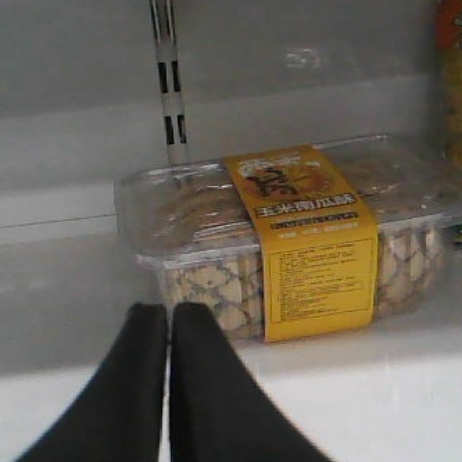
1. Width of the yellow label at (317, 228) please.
7.2 cm, roughly.
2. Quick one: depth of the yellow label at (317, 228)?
I'd say 42.5 cm.
